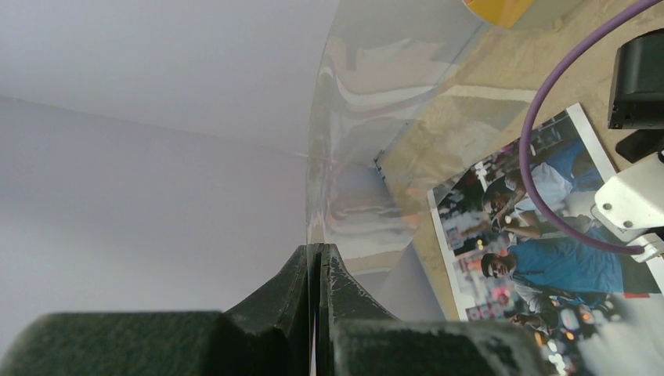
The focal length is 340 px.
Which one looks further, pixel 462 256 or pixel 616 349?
pixel 462 256

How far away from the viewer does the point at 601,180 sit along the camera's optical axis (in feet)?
1.390

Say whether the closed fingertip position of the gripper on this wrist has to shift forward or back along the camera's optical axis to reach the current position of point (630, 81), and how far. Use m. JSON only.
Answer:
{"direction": "forward", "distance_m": 0.058}

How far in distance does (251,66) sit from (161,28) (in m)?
0.144

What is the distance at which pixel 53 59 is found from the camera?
20.18 inches

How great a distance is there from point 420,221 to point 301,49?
0.402 m

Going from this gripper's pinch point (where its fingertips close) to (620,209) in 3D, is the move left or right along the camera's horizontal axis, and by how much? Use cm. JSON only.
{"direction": "right", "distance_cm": 24.1}

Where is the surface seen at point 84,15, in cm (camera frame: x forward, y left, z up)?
(47.4, 35.9, 25.0)

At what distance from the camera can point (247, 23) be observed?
526mm

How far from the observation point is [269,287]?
9.2cm

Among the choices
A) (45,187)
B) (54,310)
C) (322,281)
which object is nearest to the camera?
(322,281)

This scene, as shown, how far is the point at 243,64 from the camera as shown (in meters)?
0.576

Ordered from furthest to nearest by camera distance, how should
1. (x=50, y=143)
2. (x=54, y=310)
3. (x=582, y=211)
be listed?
(x=50, y=143), (x=582, y=211), (x=54, y=310)

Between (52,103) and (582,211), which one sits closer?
(582,211)

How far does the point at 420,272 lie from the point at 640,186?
1.500 feet

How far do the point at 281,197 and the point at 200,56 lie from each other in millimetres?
283

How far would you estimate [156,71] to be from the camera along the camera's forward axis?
55.3cm

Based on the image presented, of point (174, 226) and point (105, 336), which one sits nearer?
point (105, 336)

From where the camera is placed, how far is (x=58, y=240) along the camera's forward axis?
441 millimetres

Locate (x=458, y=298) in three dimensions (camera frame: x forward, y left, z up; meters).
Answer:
(0.590, -0.214, -0.188)

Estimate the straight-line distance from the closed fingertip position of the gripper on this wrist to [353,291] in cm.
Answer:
6.2

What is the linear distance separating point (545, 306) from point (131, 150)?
69.6cm

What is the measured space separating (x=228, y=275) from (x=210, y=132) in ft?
0.995

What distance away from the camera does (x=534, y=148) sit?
1.653 ft

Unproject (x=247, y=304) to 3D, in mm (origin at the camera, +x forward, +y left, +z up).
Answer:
(79, 21, -27)

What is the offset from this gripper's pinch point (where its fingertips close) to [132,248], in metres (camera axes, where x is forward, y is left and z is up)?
(0.325, 0.282, -0.056)

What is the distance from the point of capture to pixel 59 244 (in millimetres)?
439
